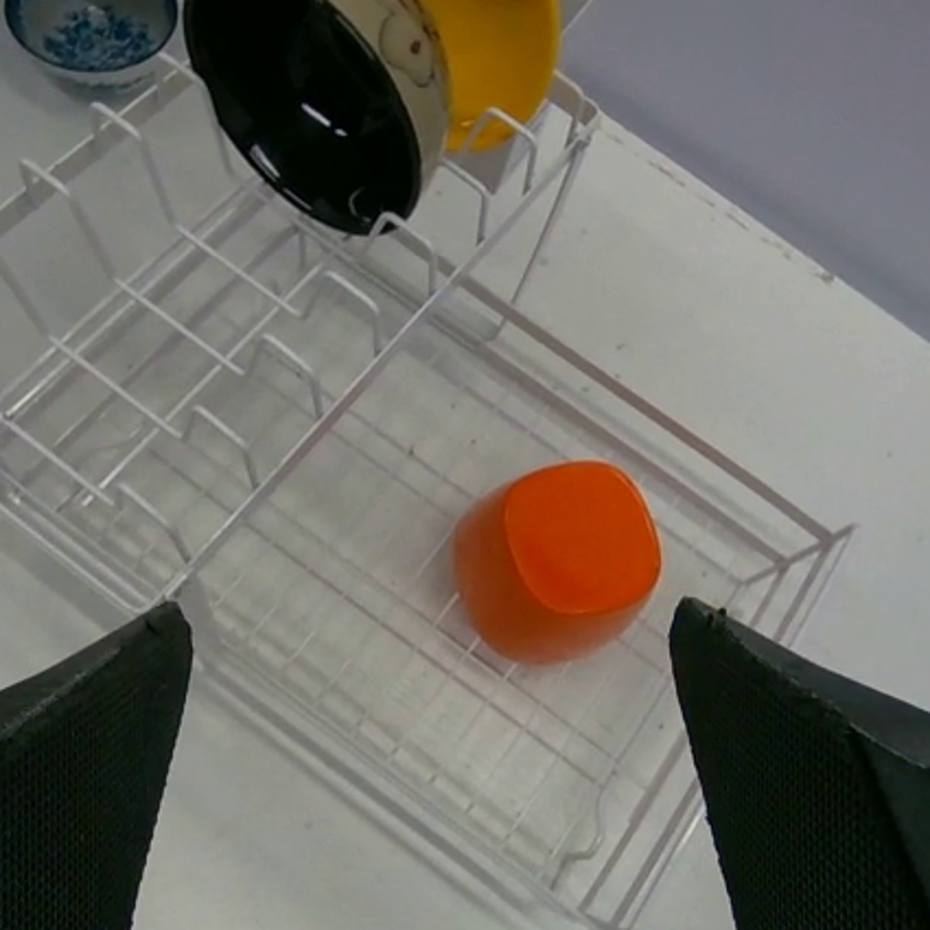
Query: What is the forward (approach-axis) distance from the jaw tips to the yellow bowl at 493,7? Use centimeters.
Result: 31.4 cm forward.
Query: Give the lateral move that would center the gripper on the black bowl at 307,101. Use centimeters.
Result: For the black bowl at 307,101: 5.3 cm to the left.
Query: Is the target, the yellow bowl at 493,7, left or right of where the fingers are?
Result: I'm going with right.
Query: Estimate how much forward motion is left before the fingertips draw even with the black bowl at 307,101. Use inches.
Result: Approximately 10.6 in.
